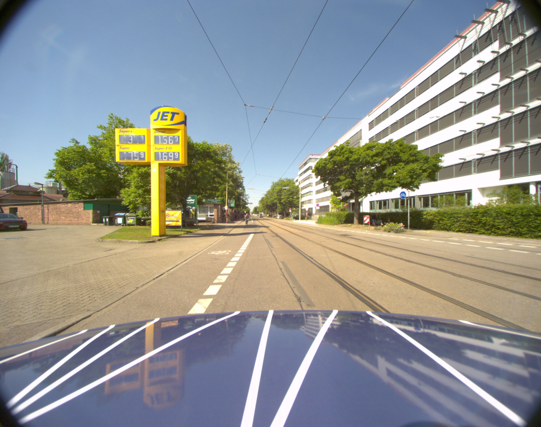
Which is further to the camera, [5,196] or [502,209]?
[5,196]

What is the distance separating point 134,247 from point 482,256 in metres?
15.0

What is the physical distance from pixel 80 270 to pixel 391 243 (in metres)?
13.1

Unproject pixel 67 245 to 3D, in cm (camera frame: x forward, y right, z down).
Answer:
(974, -1046, 153)

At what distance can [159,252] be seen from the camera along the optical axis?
859 cm

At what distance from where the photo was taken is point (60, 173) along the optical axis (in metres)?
24.4

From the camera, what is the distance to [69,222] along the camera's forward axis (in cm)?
2502

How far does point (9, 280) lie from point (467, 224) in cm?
2239

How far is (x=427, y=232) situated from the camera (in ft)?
50.7

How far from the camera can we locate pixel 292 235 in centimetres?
1499

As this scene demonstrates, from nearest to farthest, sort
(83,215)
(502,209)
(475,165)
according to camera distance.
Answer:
(502,209) < (475,165) < (83,215)

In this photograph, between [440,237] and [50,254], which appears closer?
[50,254]

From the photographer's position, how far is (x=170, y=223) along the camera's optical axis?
47.4 ft

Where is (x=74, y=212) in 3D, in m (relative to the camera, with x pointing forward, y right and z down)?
(24.77, -25.74, -0.41)

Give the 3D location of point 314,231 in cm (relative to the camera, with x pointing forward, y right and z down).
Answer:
(1794, 401, 149)

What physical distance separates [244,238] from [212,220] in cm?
1966

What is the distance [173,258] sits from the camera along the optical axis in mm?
7526

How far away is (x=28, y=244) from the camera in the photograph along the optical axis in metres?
9.92

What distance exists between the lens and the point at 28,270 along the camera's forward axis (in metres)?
5.83

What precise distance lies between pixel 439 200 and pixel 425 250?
1760 centimetres

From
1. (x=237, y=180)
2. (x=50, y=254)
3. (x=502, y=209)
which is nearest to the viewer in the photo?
(x=50, y=254)

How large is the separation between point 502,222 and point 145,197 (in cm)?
2466

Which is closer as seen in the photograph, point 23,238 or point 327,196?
point 23,238
